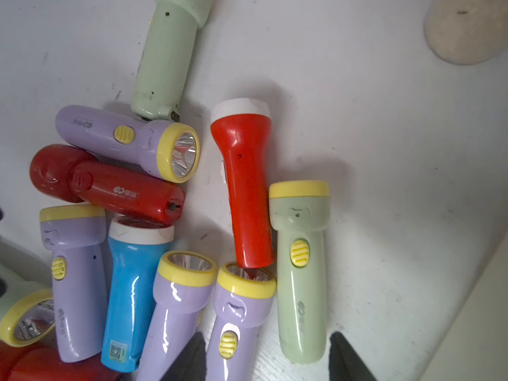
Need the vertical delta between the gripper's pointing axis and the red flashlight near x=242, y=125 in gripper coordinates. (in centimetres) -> 6 up
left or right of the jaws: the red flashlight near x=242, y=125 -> left
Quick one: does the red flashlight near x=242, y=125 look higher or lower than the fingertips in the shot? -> Higher
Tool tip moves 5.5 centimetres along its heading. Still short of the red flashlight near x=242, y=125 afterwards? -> Yes
